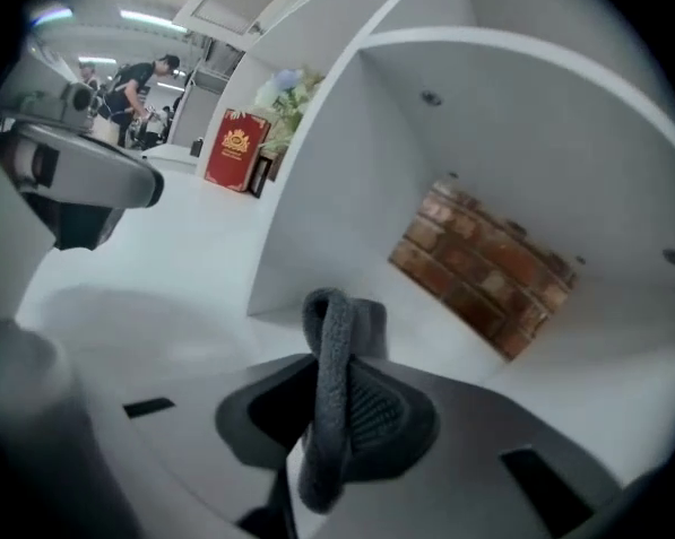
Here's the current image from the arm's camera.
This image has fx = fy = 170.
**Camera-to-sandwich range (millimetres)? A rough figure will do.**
I can't spot any sandwich.

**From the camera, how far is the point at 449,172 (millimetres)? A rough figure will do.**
175 mm

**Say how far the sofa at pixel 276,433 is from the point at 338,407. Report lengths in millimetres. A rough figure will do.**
I'd need a view that shows the sofa, and this one doesn't.

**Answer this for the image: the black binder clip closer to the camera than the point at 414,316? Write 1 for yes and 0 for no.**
No black binder clip in view, so I can't say.

